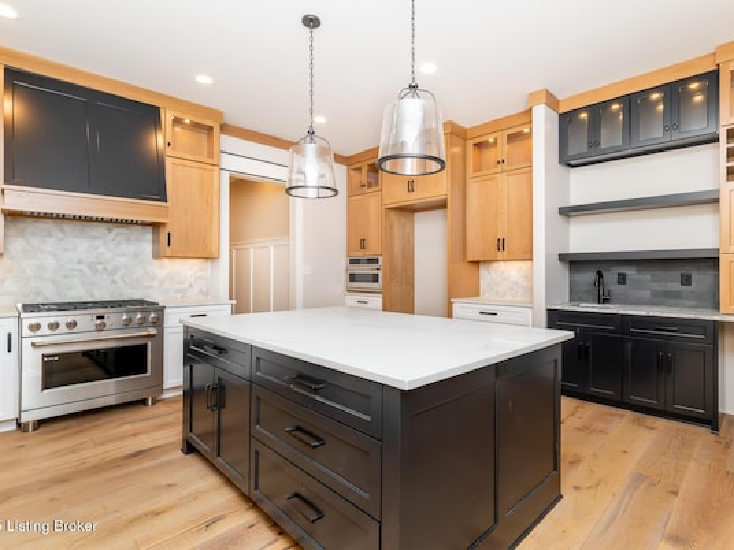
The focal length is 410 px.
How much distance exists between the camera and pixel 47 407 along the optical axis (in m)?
3.17

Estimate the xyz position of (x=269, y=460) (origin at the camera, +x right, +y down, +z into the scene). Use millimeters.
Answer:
(-433, 831, 1860)

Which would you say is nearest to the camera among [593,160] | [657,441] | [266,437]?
[266,437]

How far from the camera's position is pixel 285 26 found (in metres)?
2.77

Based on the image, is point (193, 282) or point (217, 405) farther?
point (193, 282)

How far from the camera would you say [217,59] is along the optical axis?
3.25 m

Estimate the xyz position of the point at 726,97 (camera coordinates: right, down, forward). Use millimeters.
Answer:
(2706, -1334, 2893)

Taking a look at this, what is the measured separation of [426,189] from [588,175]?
1.68 metres

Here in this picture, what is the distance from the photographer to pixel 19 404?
3104 millimetres

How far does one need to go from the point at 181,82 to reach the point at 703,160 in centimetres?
451

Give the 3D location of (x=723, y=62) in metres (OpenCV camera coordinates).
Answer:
(2.66, -1.59, 2.87)

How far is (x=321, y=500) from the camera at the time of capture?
1563 mm

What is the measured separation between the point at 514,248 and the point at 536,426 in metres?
2.62

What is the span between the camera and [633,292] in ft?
11.9

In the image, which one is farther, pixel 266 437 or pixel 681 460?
pixel 681 460

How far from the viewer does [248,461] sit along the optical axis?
2007mm

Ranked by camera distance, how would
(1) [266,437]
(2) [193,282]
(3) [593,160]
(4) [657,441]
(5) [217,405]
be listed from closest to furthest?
(1) [266,437], (5) [217,405], (4) [657,441], (3) [593,160], (2) [193,282]

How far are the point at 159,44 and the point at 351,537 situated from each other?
338cm

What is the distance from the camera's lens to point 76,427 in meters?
3.18

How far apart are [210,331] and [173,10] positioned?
6.70 feet

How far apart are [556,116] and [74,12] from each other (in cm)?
388

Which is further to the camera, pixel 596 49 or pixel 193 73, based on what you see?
pixel 193 73

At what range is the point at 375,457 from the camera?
132 cm
